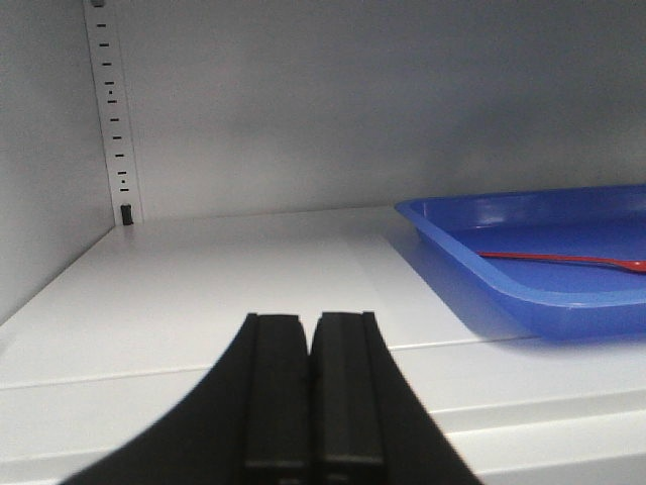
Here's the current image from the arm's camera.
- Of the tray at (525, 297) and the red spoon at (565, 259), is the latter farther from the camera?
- yes
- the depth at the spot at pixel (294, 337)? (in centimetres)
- 10.4 centimetres
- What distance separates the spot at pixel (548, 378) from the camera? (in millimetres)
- 227 millimetres
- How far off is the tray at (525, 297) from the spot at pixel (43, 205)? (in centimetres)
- 35.8 centimetres
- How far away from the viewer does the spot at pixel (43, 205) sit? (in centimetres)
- 40.1 centimetres
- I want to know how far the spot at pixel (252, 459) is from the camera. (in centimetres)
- 6.9 centimetres
